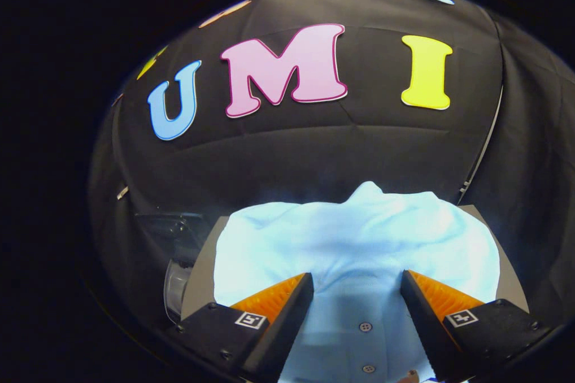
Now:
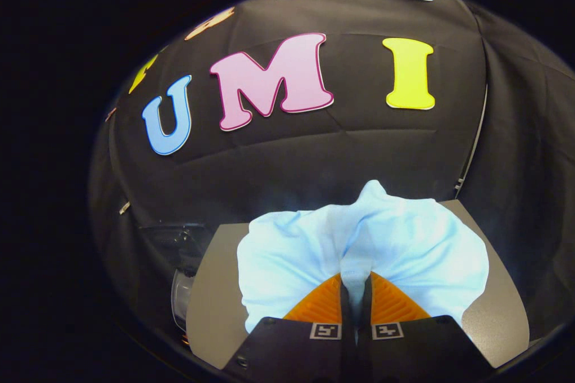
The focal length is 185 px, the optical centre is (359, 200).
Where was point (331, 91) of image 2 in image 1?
[346, 83]
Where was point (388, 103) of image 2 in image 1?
[403, 99]
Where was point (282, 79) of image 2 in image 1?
[295, 68]
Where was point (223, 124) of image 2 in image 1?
[230, 110]
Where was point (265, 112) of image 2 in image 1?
[275, 100]
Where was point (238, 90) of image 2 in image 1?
[248, 77]
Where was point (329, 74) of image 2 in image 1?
[345, 66]
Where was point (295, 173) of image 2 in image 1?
[300, 166]
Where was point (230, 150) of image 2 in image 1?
[235, 137]
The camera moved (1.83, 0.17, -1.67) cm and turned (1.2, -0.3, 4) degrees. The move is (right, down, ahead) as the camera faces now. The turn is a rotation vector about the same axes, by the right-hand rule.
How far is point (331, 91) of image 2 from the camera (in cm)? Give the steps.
In image 1: (346, 83)
Lens distortion: too large to triangulate
Depth by eye ~ 39.9 cm
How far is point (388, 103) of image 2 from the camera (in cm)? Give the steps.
In image 1: (403, 99)
Lens distortion: too large to triangulate
Depth by eye ~ 44.1 cm
